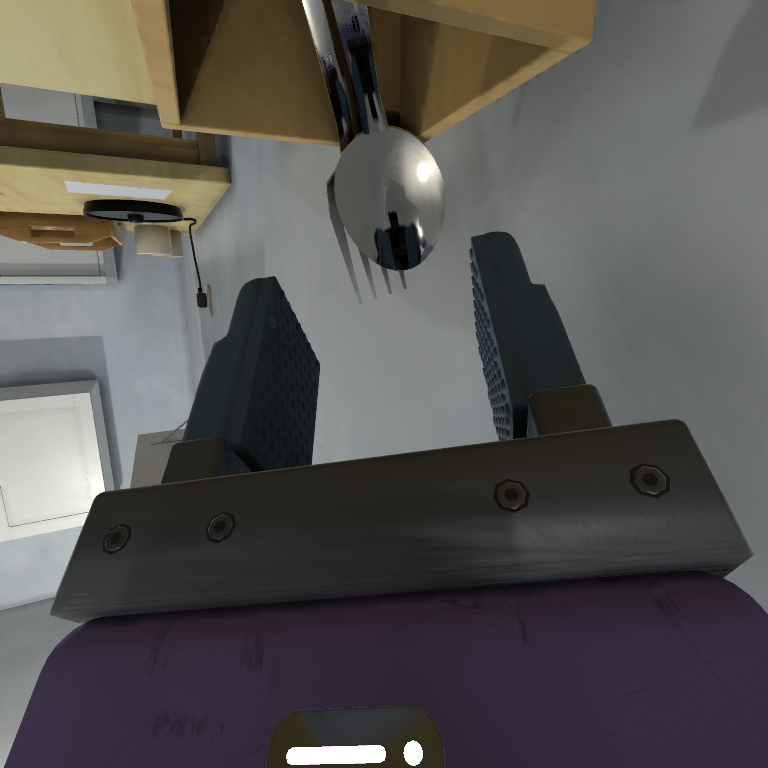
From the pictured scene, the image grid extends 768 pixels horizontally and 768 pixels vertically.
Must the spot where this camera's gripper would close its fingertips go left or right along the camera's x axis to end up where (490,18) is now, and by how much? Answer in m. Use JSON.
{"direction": "right", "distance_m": 0.017}

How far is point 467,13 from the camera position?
0.237ft

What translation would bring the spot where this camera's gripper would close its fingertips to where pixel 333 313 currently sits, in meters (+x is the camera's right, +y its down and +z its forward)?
(-0.039, -0.033, 0.216)

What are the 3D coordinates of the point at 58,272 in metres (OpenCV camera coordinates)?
(-1.393, -0.477, 1.923)

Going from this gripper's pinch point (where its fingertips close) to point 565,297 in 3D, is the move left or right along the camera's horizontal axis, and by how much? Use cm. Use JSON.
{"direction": "right", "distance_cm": 5.8}

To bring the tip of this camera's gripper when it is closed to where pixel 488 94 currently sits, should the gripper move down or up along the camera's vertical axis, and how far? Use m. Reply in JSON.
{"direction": "up", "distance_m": 0.046}

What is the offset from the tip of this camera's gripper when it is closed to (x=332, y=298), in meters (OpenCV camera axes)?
(-0.040, -0.044, 0.215)

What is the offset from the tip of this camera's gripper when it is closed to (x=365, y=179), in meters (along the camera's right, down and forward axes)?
(-0.007, -0.047, 0.022)

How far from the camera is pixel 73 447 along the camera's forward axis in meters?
2.304

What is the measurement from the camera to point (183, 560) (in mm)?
66

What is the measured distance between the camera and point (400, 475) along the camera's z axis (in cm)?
6.7

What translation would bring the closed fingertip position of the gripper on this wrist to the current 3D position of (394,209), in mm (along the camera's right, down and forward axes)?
(4, -42, 33)

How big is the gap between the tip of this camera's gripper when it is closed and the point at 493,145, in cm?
8.7

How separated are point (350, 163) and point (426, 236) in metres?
0.038

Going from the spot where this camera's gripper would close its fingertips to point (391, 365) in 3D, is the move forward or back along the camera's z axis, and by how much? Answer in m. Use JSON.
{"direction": "forward", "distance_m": 0.134}

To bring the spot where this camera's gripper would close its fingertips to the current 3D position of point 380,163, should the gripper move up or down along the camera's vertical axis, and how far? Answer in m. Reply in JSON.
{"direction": "up", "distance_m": 0.051}

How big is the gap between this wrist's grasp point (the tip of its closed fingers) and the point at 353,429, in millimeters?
211

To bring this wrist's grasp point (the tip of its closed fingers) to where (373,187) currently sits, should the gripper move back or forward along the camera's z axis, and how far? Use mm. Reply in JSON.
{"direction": "forward", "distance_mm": 25}

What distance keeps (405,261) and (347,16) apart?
0.258 feet

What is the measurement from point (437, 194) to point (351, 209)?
0.030m
